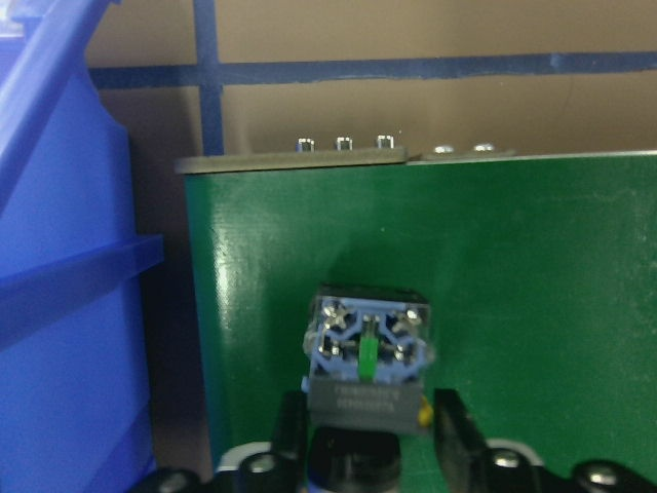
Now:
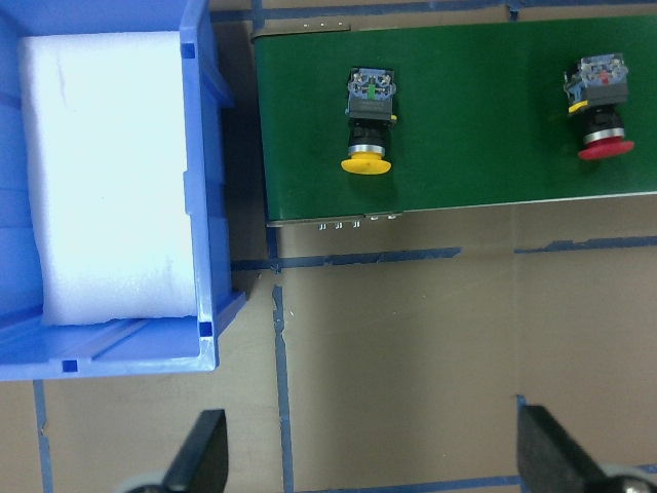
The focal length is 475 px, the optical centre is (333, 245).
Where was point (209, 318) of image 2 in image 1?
out of view
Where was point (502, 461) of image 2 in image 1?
out of view
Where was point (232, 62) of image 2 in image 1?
[160, 168]
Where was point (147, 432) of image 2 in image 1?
out of view
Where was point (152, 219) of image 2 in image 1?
out of view
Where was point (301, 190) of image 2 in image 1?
out of view
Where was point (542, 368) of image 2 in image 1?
out of view
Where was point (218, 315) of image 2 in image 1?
out of view
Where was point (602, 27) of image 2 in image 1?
out of view
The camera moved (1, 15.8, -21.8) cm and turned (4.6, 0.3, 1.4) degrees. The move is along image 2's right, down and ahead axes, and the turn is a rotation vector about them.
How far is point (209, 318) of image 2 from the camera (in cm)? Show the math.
Same point in image 1: out of view, so can't triangulate
Estimated depth ~ 33.0 cm
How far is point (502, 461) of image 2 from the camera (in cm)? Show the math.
Same point in image 1: out of view, so can't triangulate
Estimated depth ~ 48.3 cm
